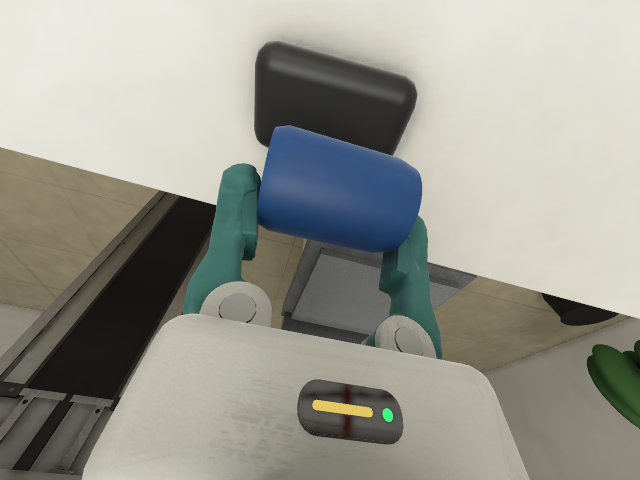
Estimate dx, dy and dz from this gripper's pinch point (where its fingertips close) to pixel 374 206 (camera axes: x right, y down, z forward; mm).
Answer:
(16, 4, -33)

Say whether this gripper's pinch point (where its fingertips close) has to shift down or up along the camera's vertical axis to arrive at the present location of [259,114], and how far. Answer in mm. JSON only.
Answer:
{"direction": "up", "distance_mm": 62}

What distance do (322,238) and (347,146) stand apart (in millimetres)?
37

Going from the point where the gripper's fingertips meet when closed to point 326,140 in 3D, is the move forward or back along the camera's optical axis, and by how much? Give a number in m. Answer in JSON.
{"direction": "back", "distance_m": 0.030}

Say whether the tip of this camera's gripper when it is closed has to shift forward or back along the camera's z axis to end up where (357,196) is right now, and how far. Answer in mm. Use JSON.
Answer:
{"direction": "back", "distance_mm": 34}

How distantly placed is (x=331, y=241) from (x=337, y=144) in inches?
1.50

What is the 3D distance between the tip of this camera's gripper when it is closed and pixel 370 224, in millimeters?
35

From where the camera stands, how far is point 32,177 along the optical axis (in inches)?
46.96

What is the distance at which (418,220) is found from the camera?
11.4 cm

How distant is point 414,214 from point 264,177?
0.189 feet

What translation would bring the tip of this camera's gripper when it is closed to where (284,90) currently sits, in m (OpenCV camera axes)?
(-0.024, -0.070, 0.018)

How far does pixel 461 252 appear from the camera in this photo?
260 millimetres

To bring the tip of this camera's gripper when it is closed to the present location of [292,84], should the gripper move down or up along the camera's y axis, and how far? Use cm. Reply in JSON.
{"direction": "up", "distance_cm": 7.2}

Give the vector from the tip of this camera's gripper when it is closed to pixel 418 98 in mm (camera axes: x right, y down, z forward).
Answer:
(61, -77, 39)

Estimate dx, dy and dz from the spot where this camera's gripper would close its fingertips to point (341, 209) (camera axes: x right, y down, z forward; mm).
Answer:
(4, 5, -33)

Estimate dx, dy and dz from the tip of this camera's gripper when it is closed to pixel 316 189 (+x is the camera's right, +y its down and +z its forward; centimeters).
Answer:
(-0.5, -0.1, -3.7)

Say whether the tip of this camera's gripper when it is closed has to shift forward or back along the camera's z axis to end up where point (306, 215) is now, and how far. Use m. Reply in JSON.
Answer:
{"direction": "back", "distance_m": 0.033}

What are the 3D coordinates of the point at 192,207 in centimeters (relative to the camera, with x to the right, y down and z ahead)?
(-32.5, -8.3, 62.0)

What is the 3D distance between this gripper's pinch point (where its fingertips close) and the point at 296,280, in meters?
0.684

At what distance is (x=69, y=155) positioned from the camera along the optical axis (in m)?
0.210
